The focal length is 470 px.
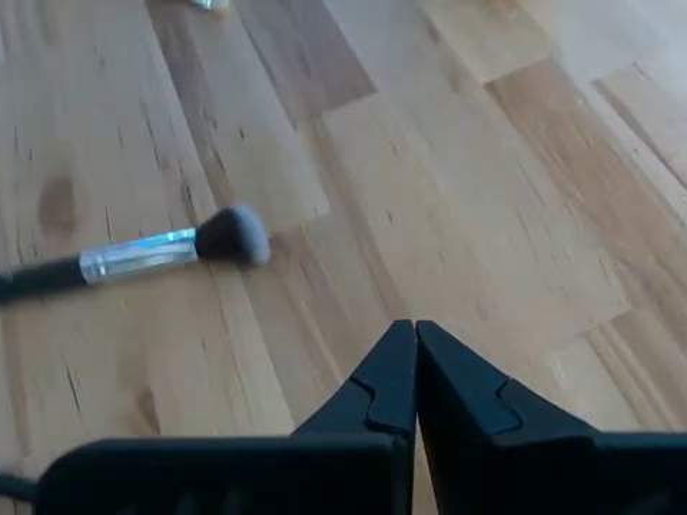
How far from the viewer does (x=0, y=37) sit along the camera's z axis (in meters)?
0.27

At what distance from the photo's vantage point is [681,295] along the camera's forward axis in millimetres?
157

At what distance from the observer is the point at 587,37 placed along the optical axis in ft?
0.70

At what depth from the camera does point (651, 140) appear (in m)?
0.18

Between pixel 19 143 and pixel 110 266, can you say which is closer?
pixel 110 266

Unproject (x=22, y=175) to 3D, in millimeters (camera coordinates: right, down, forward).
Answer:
(-146, -38, 221)

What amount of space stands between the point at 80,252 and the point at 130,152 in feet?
0.17

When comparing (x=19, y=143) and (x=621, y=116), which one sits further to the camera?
(x=19, y=143)

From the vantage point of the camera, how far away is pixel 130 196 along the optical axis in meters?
0.21

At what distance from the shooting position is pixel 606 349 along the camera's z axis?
153 millimetres

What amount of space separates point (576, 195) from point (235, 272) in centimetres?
13.9

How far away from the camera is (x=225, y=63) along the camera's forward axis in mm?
235

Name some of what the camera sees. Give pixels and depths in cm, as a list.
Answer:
- brush [98, 265]: 18.7 cm

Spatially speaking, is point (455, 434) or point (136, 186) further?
point (136, 186)

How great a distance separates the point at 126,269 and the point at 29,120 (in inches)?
4.28

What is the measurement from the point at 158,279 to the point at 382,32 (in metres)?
0.16

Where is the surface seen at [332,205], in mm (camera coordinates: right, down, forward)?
(-4, -21, 192)

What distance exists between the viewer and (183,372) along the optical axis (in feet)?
0.56
